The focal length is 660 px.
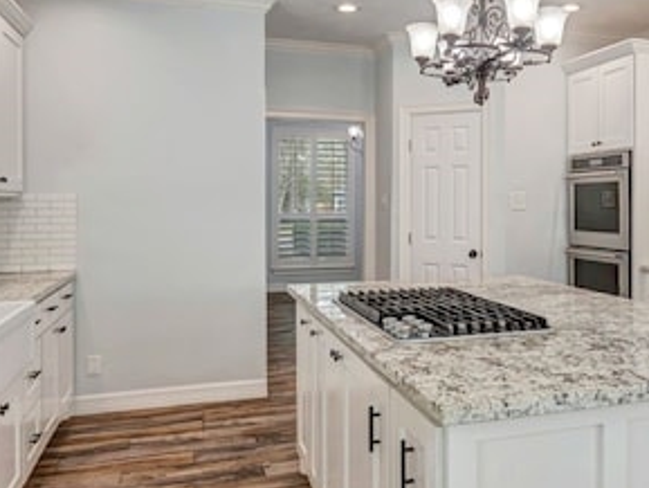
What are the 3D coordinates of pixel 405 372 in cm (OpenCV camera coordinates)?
(20, 30, 159)

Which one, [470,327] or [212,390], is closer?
[470,327]

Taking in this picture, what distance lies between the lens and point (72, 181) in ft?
14.1

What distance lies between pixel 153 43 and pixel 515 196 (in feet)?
9.15

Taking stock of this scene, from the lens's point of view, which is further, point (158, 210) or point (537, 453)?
point (158, 210)

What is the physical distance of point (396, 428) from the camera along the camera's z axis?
173 cm

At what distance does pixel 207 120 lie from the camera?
14.5 feet

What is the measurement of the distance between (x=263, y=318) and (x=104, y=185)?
1314 mm

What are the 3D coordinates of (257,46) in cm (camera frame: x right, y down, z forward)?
(-43, -133, 444)

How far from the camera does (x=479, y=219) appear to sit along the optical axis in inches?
195

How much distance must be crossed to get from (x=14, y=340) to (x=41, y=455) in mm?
1227

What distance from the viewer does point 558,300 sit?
2.61m

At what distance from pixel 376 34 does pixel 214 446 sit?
3.22 metres

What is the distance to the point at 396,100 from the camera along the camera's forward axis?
16.5ft

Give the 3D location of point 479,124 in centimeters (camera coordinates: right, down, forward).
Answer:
(120, -92, 492)

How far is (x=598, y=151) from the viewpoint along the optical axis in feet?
14.8

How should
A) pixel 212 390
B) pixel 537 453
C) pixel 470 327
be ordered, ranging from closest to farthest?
pixel 537 453 < pixel 470 327 < pixel 212 390

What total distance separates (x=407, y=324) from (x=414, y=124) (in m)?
3.29

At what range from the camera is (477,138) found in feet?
16.2

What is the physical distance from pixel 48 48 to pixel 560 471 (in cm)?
389

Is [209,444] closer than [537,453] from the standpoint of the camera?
No

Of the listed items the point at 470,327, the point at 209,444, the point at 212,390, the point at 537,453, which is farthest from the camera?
the point at 212,390

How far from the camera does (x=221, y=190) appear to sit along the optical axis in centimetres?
450
